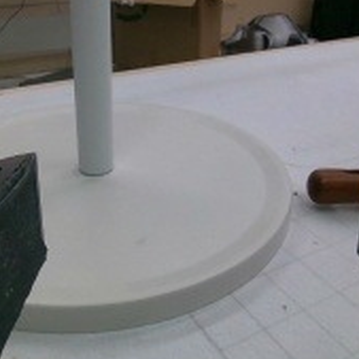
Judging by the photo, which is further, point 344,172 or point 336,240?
point 344,172

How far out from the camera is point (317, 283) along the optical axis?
198 millimetres

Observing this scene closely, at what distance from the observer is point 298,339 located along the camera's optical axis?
172 millimetres

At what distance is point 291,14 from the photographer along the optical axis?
3335 millimetres

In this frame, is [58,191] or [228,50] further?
[228,50]

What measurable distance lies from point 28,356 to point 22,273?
8.5 cm

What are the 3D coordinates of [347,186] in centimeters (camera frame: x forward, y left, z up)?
(24.0, -8.6, -0.3)

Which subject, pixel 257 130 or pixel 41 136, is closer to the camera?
pixel 41 136

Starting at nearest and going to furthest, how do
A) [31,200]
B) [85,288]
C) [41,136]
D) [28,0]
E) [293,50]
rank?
[31,200] < [85,288] < [41,136] < [293,50] < [28,0]

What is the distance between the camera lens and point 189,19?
7.473 feet

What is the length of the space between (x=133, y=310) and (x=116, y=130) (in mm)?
155

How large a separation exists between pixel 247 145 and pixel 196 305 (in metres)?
0.130

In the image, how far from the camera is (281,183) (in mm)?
248

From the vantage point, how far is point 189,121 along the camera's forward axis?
31.7 cm

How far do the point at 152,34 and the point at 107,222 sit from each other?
2.347m

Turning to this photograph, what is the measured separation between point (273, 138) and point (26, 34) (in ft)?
5.929

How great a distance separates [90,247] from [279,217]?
89 millimetres

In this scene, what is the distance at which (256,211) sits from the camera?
8.87 inches

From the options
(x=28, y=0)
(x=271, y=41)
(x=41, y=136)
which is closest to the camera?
(x=41, y=136)

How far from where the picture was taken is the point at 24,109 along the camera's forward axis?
0.364 meters

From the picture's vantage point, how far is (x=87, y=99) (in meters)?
0.228

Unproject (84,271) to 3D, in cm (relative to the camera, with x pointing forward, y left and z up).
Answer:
(18.4, 3.8, -3.6)

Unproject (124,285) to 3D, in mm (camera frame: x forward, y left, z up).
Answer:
(178, 21, -41)
